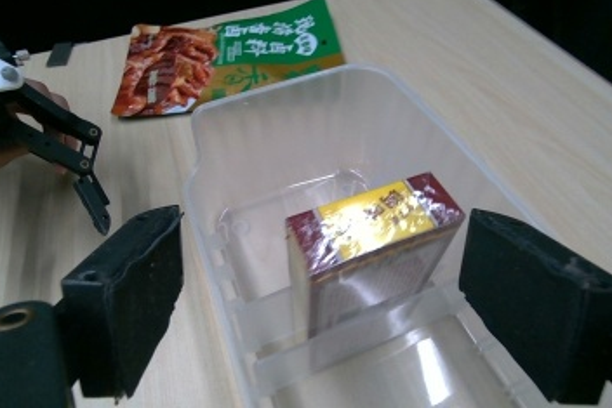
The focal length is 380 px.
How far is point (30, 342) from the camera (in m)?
0.054
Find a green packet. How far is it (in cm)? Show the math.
Position in the image: (192, 66)
Opposite edges: (122, 74), (338, 41)
Size in pixels = sqrt((338 - 122)^2 + (74 - 41)^2) = 219 px
True size: about 23.0 cm
Distance from the camera = focal length * true size / size in pixels = 380 * 23.0 / 219 = 39.9 cm
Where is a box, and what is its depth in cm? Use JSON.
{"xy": [367, 242], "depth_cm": 12.5}
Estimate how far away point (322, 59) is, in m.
0.389
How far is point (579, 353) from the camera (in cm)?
6.5
